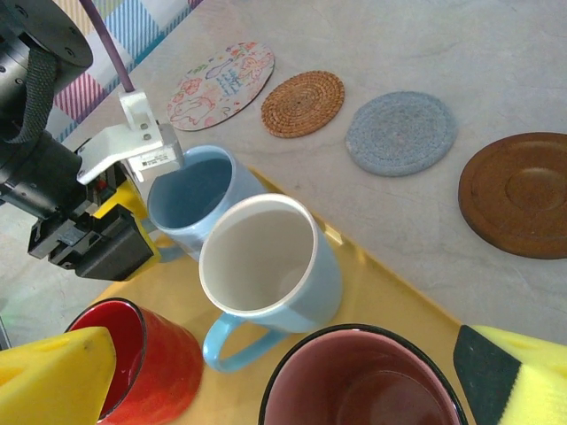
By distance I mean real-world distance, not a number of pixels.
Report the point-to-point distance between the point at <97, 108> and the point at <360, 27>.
0.488 m.
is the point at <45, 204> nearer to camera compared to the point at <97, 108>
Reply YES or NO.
YES.
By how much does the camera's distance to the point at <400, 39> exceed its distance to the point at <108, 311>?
0.142 m.
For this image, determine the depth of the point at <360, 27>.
0.463 m.
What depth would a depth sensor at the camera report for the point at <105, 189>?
0.272 m.
